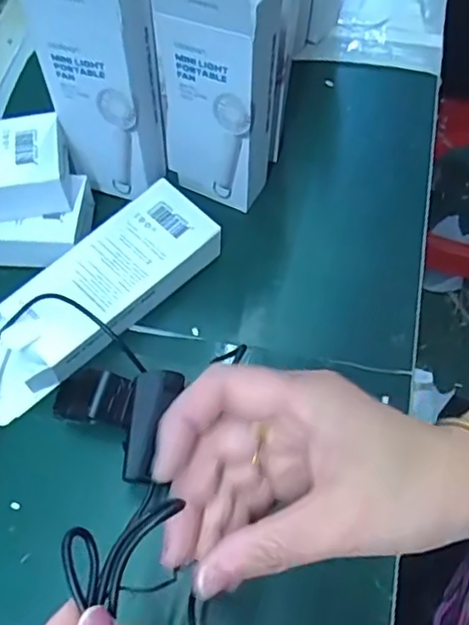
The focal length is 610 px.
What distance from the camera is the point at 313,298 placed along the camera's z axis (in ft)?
1.61

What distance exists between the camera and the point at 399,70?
596mm

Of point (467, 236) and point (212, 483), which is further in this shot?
point (467, 236)

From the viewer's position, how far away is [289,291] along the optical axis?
0.49 m

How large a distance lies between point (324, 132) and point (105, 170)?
0.665ft

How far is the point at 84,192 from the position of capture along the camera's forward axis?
491 mm

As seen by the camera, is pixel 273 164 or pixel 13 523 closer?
pixel 13 523

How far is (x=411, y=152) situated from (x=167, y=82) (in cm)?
22.9

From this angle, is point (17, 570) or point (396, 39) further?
point (396, 39)

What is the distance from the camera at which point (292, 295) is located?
491 mm

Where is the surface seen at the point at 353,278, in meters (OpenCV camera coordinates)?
(0.094, -0.027, 0.498)

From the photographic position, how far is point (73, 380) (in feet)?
1.38

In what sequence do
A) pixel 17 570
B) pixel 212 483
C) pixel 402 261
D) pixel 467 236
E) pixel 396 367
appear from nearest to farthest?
pixel 212 483
pixel 17 570
pixel 396 367
pixel 402 261
pixel 467 236

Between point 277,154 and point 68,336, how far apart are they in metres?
0.25

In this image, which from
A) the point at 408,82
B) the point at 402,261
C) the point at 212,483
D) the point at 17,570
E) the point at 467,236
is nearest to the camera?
the point at 212,483

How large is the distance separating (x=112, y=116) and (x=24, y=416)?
22.2 cm

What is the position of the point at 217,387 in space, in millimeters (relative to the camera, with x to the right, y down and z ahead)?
(-7, 31, 253)

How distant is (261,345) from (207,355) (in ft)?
0.13

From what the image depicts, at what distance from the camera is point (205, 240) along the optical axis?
1.491 feet

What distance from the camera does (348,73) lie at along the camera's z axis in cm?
60.3

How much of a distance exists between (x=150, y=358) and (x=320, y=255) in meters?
0.17

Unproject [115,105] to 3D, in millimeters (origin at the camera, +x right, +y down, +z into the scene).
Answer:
(-84, -144, 431)

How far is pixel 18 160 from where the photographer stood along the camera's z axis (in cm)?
43.9
